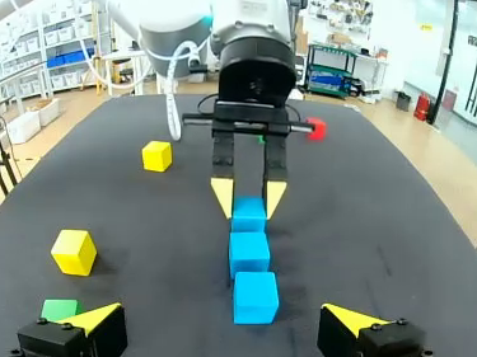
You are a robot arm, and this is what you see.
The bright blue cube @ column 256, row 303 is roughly 0.030 metres across.
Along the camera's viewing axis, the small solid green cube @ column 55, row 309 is 0.155 metres out.
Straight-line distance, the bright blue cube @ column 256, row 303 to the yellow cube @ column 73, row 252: 0.156 metres.
